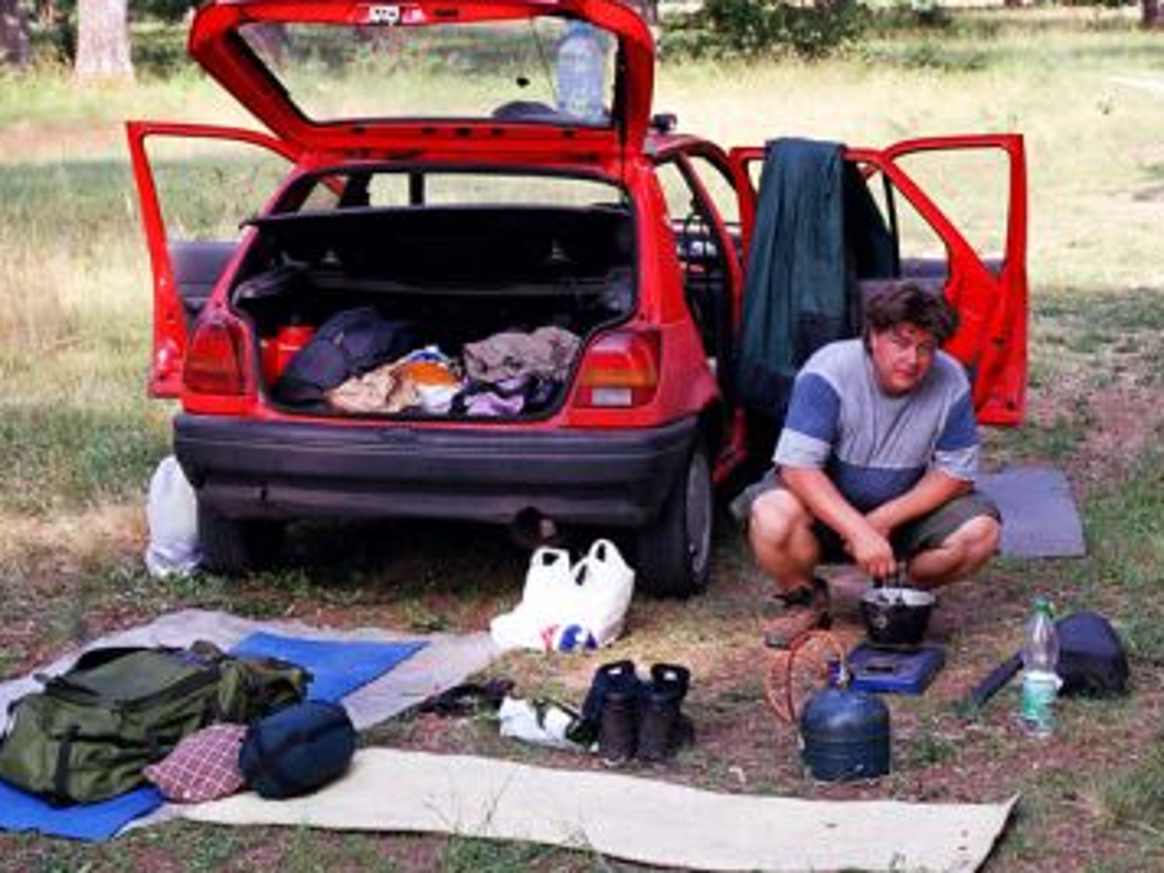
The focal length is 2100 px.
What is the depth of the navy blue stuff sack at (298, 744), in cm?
544.1
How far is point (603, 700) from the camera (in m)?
5.836
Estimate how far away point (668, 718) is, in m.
5.730
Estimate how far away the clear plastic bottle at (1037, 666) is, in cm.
583.2
